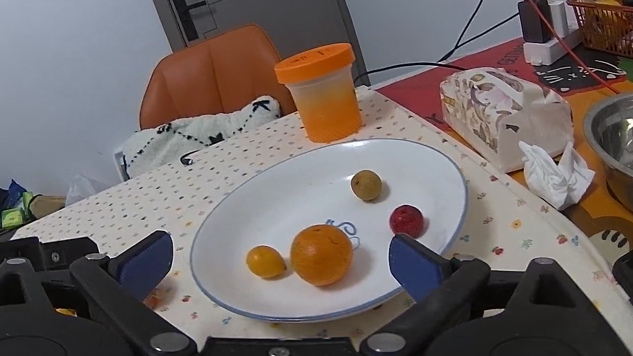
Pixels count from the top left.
Operator: Against the small yellow-orange fruit at column 265, row 260, is the brown fruit at column 365, row 184 positioned right or left in this shot?
Robot: right
Operator: Would you say the small yellow-orange fruit at column 265, row 260 is wider than 4 centimeters? Yes or no?
Robot: no
Operator: Could you check if the crumpled tissue is to the left or right of the small yellow-orange fruit at column 265, row 260 in this image?
Robot: right
Operator: Relative to the photo, should the small yellow-orange fruit at column 265, row 260 be pushed down or up so it arrives at the crumpled tissue?
Robot: up
Operator: If the crumpled tissue stays put, which way does the orange-lidded jar go to reach it, right or left?
Robot: right
